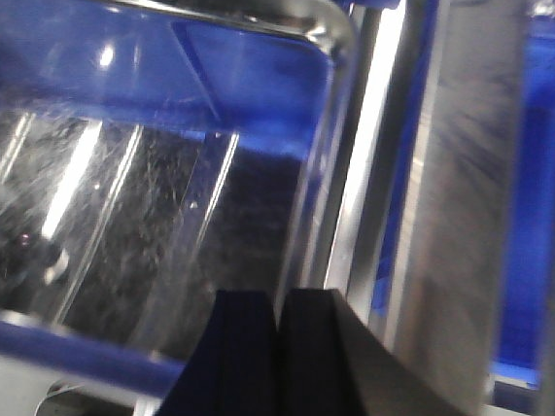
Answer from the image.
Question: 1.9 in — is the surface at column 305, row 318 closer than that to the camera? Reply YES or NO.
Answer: NO.

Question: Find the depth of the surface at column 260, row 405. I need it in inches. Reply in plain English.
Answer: The estimated depth of the surface at column 260, row 405 from the camera is 3.2 in.

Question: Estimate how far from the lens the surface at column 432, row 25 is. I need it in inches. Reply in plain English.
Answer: The surface at column 432, row 25 appears at a camera distance of 8.3 in.

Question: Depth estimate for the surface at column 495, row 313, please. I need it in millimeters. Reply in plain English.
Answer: From the lens, the surface at column 495, row 313 is about 188 mm away.

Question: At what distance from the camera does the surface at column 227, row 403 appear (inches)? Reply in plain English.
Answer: The camera sees the surface at column 227, row 403 at a depth of 3.2 in.

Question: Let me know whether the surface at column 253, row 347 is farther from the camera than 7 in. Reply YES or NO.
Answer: NO.

